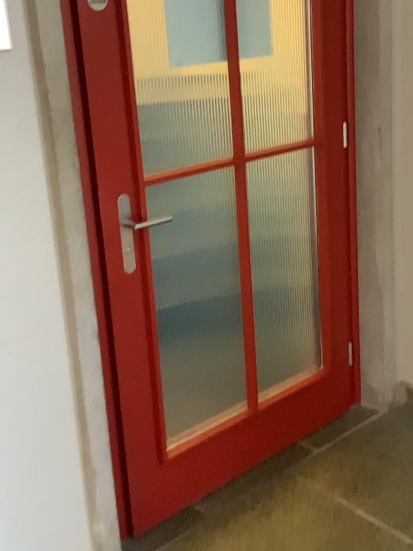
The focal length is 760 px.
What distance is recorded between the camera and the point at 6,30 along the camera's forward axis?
175 centimetres

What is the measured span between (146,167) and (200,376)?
0.73m

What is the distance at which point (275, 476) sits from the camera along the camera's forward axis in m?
2.69

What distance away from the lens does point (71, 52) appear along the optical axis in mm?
1944

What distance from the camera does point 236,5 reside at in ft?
7.47

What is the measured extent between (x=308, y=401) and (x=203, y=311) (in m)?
0.65

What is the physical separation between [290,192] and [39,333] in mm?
1091

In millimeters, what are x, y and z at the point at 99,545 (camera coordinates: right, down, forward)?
(-301, 764, 2280)

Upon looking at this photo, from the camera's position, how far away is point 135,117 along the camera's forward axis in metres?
2.14

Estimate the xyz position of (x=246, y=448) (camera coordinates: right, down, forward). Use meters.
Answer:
(0.14, 0.59, 2.70)

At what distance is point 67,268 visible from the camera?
201cm

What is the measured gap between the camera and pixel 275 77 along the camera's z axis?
2.46 metres

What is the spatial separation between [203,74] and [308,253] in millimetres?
802

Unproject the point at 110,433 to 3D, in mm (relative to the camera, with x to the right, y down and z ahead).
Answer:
(-264, 435, 2186)

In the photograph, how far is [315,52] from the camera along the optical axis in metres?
2.51

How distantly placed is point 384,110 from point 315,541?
4.77 feet

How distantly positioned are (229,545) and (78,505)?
0.49m

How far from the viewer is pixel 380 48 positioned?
2581 millimetres
